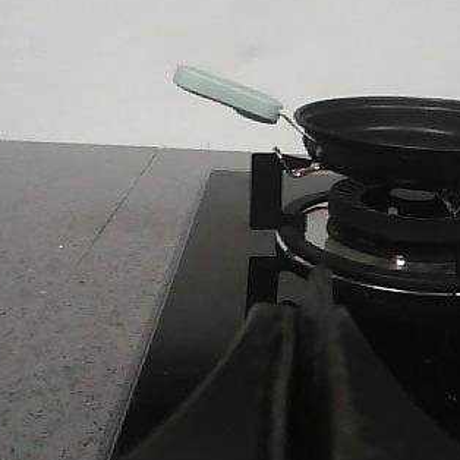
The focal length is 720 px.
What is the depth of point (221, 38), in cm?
71.5
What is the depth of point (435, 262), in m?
0.424
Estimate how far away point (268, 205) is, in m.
0.458
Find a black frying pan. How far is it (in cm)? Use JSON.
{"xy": [443, 135], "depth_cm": 52.0}
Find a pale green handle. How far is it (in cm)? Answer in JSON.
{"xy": [261, 107], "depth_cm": 42.0}
